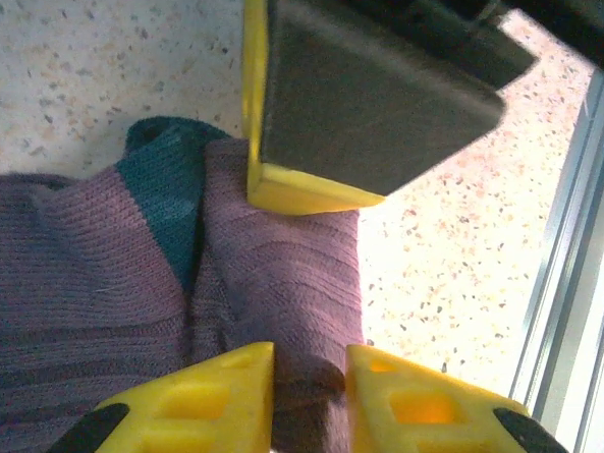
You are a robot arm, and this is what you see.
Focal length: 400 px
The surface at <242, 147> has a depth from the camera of 0.119 meters.
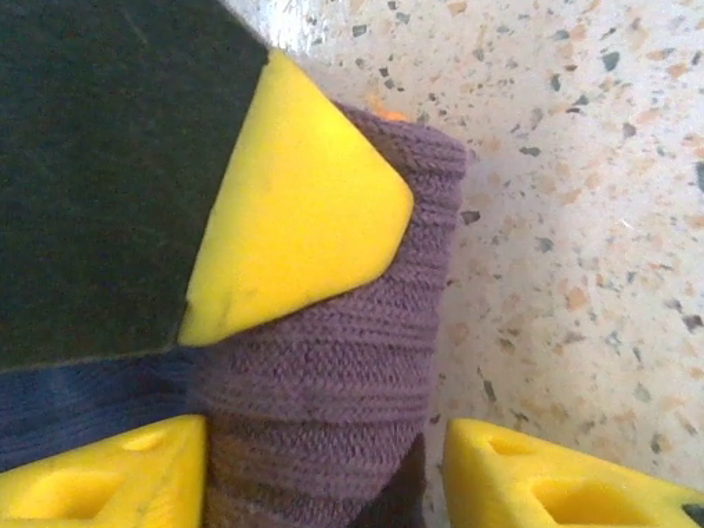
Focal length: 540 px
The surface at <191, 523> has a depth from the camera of 0.085 meters.
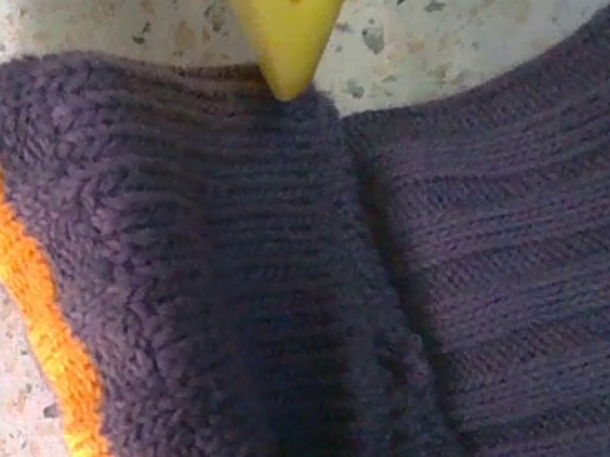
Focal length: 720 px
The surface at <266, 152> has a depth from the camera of 0.088 meters.
